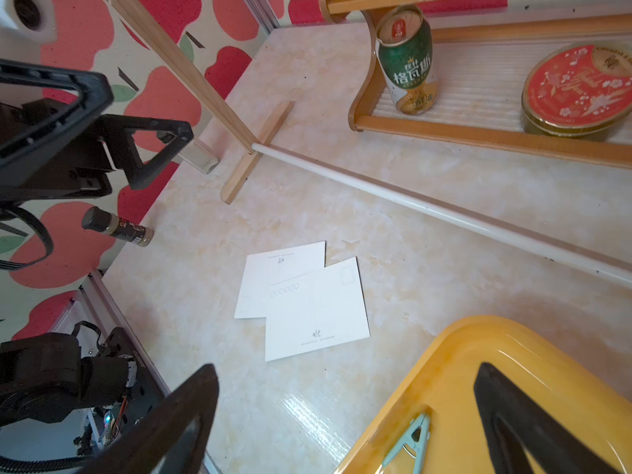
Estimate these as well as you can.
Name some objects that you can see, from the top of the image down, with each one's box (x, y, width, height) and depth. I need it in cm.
1. green beverage can: [376, 5, 61, 110], 29.9 cm
2. wooden frame stand: [220, 101, 73, 103], 51.1 cm
3. small black bottle: [82, 206, 72, 41], 47.5 cm
4. white postcard: [234, 241, 91, 77], 40.6 cm
5. white postcard: [265, 257, 105, 104], 34.0 cm

